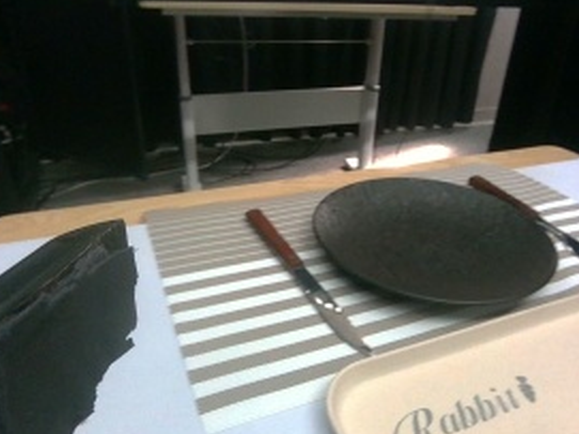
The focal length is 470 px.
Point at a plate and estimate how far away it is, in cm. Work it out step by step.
Pixel: (432, 240)
Edges: (314, 211), (553, 271)
Apparent size = √((553 - 314)² + (271 - 211)²) = 246 px
Real size ≈ 20.3 cm
Depth = focal length · real size / apparent size = 470 · 20.3 / 246 = 38.8 cm
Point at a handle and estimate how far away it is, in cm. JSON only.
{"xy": [257, 217], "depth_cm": 43.8}
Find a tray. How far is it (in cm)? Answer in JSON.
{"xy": [498, 400], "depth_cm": 27.3}
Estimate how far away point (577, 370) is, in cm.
29.7
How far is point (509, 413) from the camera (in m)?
0.265
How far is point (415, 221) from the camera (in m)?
0.445
